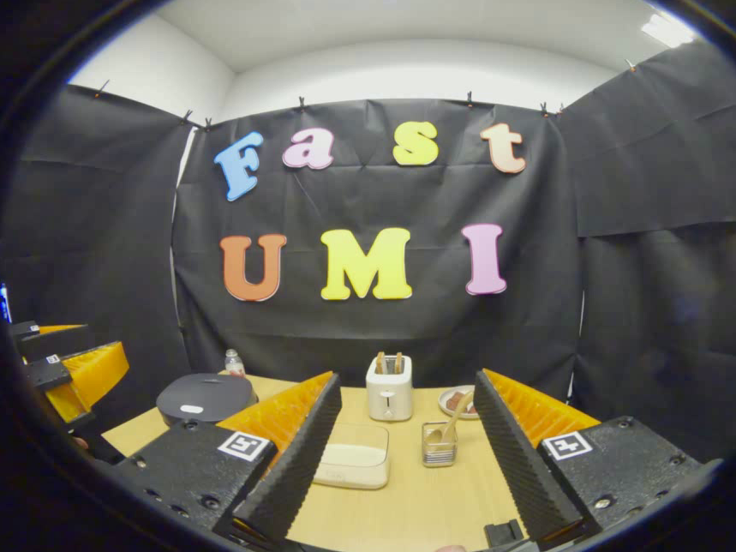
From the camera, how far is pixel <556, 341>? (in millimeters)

~964 millimeters

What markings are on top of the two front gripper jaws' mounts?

Black-and-white square markers

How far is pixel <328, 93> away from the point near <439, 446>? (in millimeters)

~1862 millimeters

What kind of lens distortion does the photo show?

Wide-angle fisheye distortion

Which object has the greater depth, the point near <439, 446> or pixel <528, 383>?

pixel <528, 383>

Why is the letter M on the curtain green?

The letter M is actually yellow, not green.

